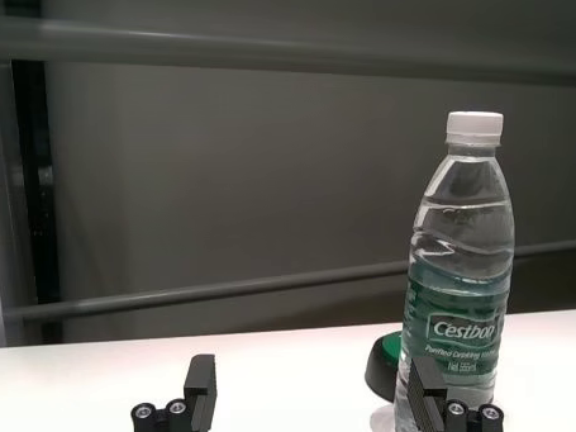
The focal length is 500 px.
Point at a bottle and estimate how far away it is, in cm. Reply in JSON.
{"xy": [461, 247], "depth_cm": 29.1}
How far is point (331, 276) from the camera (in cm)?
83.2
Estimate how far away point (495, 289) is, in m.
0.295
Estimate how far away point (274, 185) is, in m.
0.959
